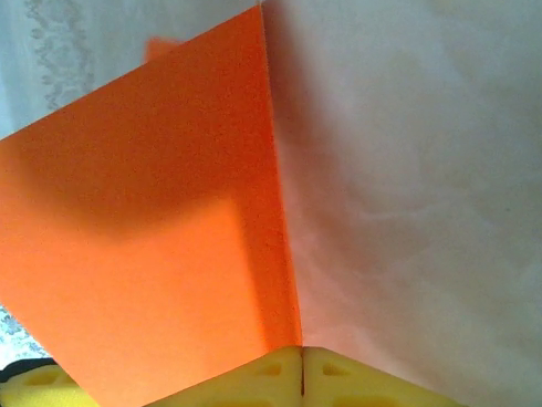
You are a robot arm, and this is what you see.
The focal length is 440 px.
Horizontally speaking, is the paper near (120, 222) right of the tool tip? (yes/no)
No.

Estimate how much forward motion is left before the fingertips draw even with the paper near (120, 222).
2.4 centimetres.

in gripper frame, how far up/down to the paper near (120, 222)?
Up by 2.3 centimetres.

